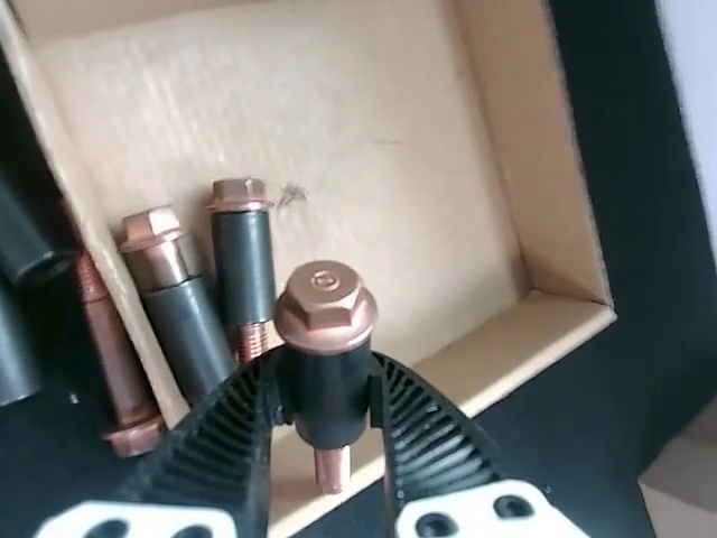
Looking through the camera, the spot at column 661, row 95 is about 275mm away.
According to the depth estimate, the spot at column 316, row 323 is 101mm from the camera.
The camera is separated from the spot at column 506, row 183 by 224mm.
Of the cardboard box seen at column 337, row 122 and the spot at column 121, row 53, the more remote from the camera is the cardboard box seen at column 337, row 122.
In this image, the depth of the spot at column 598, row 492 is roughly 270mm.
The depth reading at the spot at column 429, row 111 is 209mm.
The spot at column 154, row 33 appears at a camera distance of 163mm.
